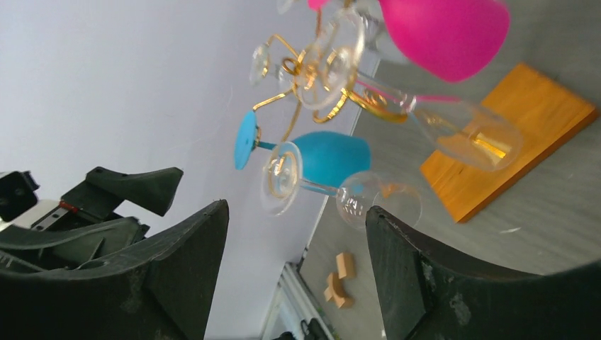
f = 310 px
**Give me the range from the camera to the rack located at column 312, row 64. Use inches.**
It's about 9.5 inches away.

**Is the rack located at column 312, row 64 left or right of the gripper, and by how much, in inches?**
Around 0.4 inches right.

